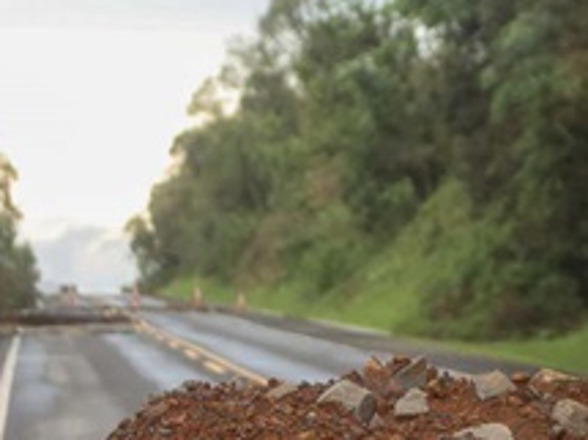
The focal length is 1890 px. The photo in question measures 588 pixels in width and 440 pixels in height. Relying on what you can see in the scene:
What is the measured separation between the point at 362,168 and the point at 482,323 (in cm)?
1743

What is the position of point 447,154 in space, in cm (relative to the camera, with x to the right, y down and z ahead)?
(451, -193, 5606)

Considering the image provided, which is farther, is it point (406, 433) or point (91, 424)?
point (91, 424)

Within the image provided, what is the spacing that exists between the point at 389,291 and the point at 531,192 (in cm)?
2156

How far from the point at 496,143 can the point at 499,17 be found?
576 cm

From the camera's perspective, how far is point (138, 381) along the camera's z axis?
88.0 feet

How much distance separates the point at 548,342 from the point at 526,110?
17.2 feet

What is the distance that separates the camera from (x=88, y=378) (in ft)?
90.3

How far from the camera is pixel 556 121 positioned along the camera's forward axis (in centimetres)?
3886

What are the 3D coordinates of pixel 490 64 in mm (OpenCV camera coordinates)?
(4568, -3629, 43959)

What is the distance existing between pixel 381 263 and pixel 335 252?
786cm

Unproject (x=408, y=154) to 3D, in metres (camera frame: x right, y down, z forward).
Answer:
(3.61, -2.06, 59.90)

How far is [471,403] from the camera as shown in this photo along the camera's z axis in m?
10.1

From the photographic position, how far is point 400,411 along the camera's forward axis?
9.96 m

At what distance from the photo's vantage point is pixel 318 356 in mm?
34242

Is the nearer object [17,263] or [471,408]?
[471,408]

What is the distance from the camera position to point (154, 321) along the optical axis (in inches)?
2184

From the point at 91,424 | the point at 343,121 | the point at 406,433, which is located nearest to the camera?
the point at 406,433

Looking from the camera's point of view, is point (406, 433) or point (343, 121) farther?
point (343, 121)

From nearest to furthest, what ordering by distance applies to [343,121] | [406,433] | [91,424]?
1. [406,433]
2. [91,424]
3. [343,121]

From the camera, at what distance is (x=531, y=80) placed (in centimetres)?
3742

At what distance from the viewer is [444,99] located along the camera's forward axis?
151 feet

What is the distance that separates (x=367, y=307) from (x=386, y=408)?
2062 inches
